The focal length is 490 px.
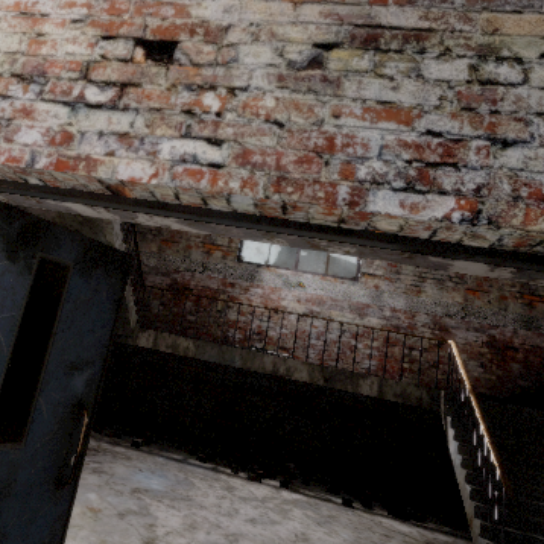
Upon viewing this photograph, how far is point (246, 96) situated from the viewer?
160 centimetres

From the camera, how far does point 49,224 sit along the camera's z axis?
92.1 inches

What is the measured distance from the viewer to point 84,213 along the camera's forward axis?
6.72 meters

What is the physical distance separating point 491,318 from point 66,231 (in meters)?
9.50

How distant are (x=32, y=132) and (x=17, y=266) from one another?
0.83 metres

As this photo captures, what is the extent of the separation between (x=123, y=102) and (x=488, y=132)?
119cm

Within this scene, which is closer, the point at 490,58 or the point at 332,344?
the point at 490,58

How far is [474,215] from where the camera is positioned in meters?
1.49

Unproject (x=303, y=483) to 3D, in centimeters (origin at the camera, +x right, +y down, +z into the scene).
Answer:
(40, 321, 813)

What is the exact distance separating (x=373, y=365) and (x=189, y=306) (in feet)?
12.8

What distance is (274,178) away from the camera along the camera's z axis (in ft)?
5.06

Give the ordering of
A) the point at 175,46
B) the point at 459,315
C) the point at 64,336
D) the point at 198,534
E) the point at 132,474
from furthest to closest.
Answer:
the point at 459,315 → the point at 132,474 → the point at 198,534 → the point at 64,336 → the point at 175,46

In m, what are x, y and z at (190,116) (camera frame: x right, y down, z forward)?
(-0.28, -0.54, 1.60)

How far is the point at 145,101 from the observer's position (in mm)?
1615

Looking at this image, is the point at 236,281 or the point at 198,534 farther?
the point at 236,281

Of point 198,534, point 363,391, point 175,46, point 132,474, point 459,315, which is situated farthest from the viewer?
point 459,315

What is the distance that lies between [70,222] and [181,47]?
614 cm

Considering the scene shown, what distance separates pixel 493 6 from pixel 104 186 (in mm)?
1439

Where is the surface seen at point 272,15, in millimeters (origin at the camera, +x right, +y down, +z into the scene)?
(0, -914, 1649)

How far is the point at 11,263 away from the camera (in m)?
2.17

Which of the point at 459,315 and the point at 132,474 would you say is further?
the point at 459,315

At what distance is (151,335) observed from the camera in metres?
8.92

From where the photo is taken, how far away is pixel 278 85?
1598 millimetres
